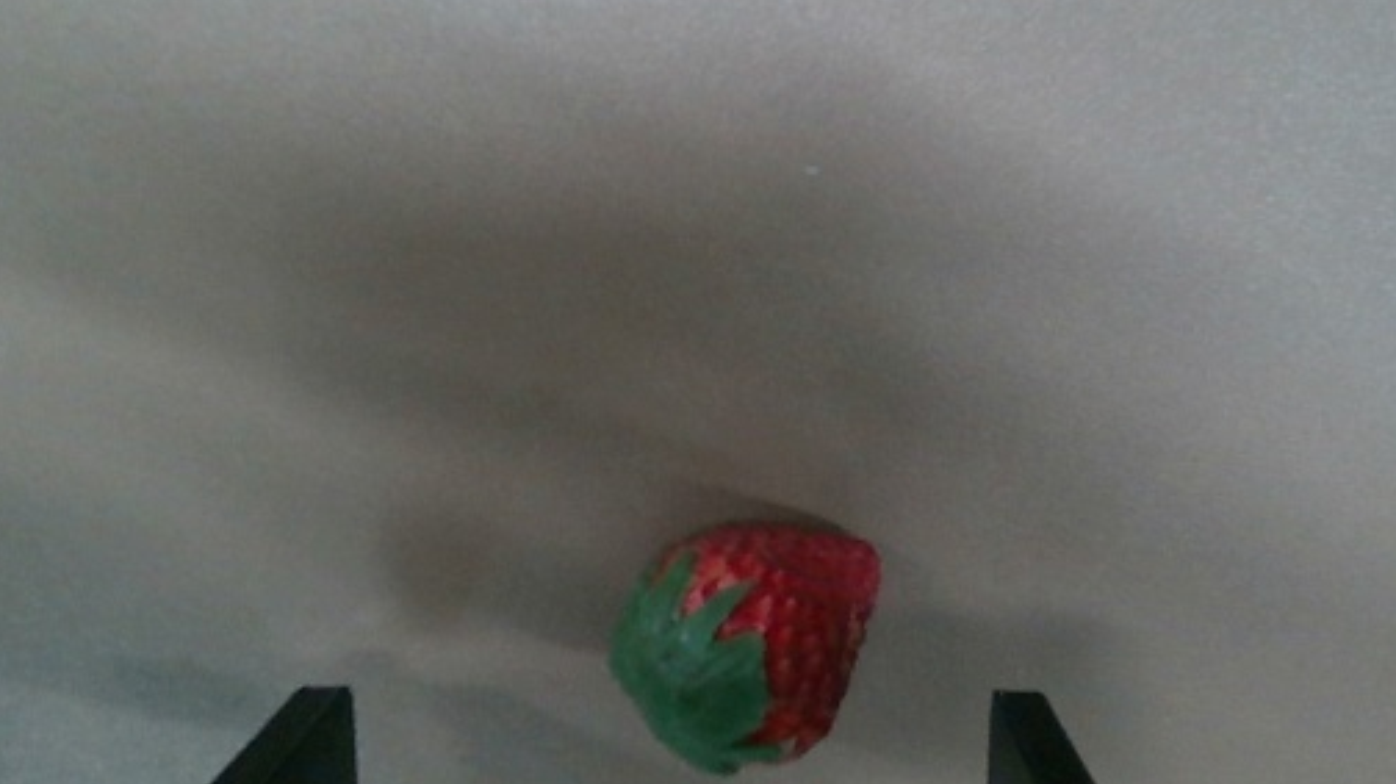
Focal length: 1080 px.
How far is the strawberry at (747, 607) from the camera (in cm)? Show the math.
Physical span ≈ 3.2 cm
Endpoints: (696, 764), (776, 522)
Span in the image = √((776 − 696)² + (764 − 522)²) = 255 px
Distance = focal length × physical span / span in the image = 1080 × 3.2 / 255 = 13.6 cm
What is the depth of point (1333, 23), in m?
0.138
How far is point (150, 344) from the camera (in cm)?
13.6
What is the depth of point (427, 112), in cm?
13.1
